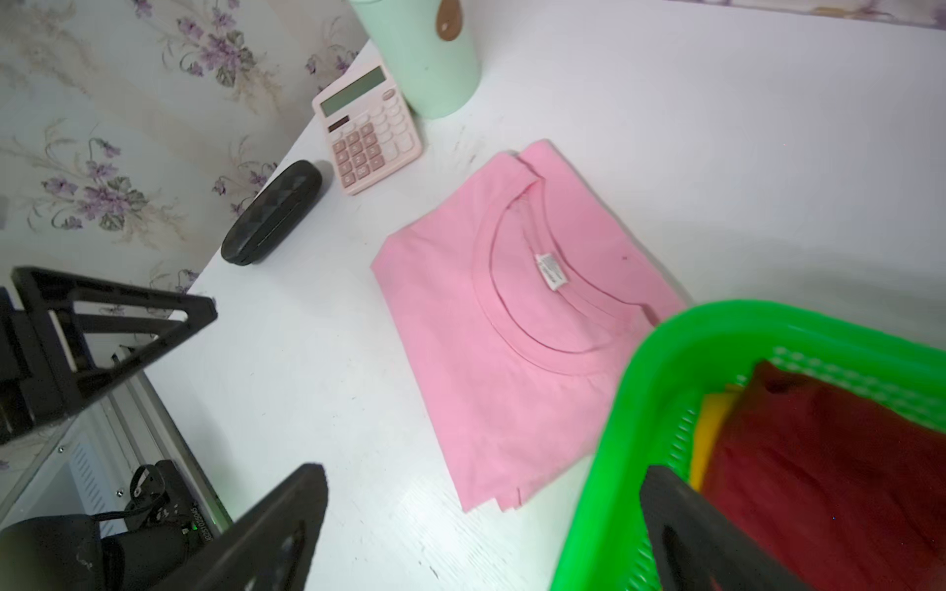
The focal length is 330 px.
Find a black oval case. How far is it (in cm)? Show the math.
Position in the image: (271, 212)
Edge pixels: (230, 262), (316, 167)
Apparent span = √((316 − 230)² + (262 − 167)²) = 128 px
True span ≈ 15.8 cm
Depth = focal length × true span ÷ apparent span = 330 × 15.8 ÷ 128 = 40.7 cm
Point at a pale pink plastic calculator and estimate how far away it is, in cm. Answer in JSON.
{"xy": [369, 133], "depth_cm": 41.5}
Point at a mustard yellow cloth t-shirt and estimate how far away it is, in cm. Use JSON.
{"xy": [709, 430], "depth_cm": 21.5}
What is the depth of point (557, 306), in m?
0.292
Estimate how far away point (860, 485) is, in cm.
16.8
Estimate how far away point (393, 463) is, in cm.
29.9
